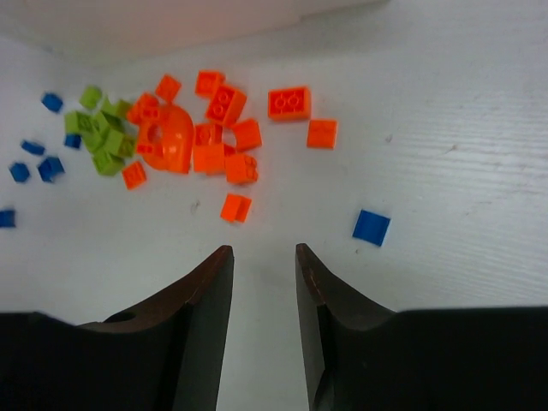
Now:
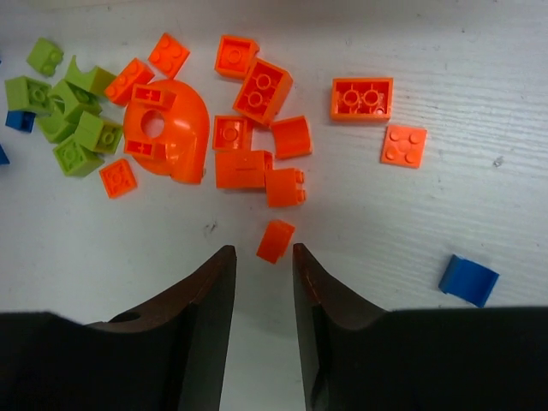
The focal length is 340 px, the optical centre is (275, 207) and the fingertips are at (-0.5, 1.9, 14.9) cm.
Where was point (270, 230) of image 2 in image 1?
[229, 200]
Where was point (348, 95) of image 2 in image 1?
[278, 101]
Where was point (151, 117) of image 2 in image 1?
[155, 129]
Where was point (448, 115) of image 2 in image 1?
[351, 109]
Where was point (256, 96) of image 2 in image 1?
[218, 107]
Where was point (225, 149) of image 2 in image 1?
[201, 146]
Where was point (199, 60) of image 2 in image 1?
[187, 89]
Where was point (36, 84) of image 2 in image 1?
[83, 115]
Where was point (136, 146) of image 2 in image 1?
[143, 148]
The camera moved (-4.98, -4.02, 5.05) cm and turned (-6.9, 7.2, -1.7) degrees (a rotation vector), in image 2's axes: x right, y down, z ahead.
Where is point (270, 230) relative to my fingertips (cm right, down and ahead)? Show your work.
Match in image 1: (229, 200)
Lens distortion: small
Corrected for the turn = (229, 200) rotated by (6.9, -7.2, 1.7) degrees = (185, 156)
Parallax in x = 185 - 270 = -85 px
Pixels from centre = 185 - 275 = -90 px
Depth = (focal length * move right - pixels from centre * move ahead) / parallax = (340 * (-4.98) - (-90) * 5.05) / (-85) = (-1693.2 - (-454.5)) / (-85) = -1238.7 / (-85) = 14.6 cm
Right of the camera = (x - centre x) * depth / focal length = (270 - 275) * 14.6 / 340 = -0.2 cm
Down from the camera = (y - centre y) * depth / focal length = (230 - 207) * 14.6 / 340 = 1.0 cm
From the fingertips = (right, down, depth) - fingertips = (-0.2, 1.0, 14.6) - (-0.5, 1.9, 14.9) = (0.3, -0.9, -0.3) cm
Between the fingers? maybe
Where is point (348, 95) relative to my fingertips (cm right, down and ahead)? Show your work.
Match in image 1: (278, 101)
Lens distortion: small
Corrected for the turn = (278, 101) rotated by (6.9, -7.2, 1.7) degrees = (238, 53)
Parallax in x = 238 - 348 = -110 px
Pixels from centre = 238 - 275 = -37 px
Depth = (focal length * move right - pixels from centre * move ahead) / parallax = (340 * (-4.98) - (-37) * 5.05) / (-110) = (-1693.2 - (-186.85)) / (-110) = -1506.35 / (-110) = 13.7 cm
Right of the camera = (x - centre x) * depth / focal length = (348 - 275) * 13.7 / 340 = 2.9 cm
Down from the camera = (y - centre y) * depth / focal length = (95 - 207) * 13.7 / 340 = -4.5 cm
From the fingertips = (right, down, depth) - fingertips = (2.9, -4.5, 13.7) - (-0.5, 1.9, 14.9) = (3.4, -6.4, -1.2) cm
Between the fingers? no
